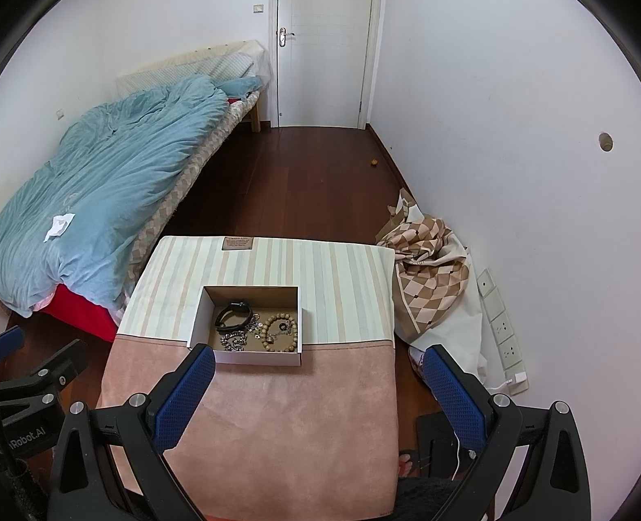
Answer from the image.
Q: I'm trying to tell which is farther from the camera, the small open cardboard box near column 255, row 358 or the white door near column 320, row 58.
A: The white door sits farther back.
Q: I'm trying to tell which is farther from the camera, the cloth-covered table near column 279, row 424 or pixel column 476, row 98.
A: Pixel column 476, row 98 sits farther back.
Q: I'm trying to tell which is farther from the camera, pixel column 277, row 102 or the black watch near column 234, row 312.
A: Pixel column 277, row 102 sits farther back.
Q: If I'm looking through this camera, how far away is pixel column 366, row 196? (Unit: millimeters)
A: Roughly 1496 millimeters.
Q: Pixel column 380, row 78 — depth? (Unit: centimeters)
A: 172.2 centimeters or so.
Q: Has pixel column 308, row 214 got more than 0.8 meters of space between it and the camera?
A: yes
